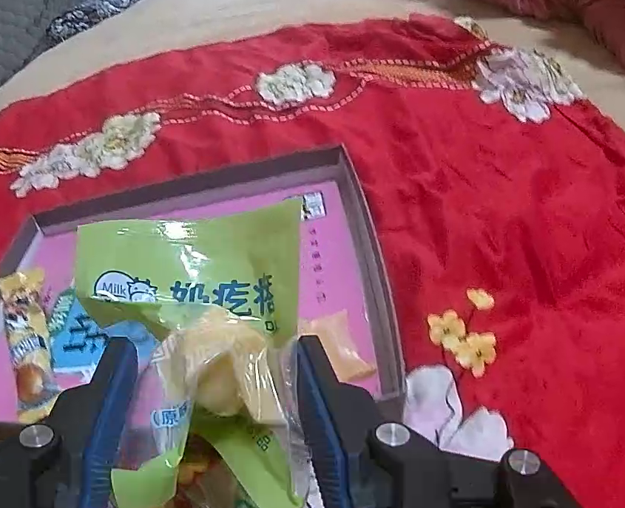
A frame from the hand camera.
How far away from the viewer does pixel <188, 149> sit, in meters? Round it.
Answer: 0.44
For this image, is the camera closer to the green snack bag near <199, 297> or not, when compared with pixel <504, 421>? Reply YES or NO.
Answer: YES
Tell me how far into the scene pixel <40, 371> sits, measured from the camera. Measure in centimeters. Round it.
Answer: 24
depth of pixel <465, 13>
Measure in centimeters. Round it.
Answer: 64
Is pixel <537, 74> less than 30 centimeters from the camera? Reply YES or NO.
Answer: NO
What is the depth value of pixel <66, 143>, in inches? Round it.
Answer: 20
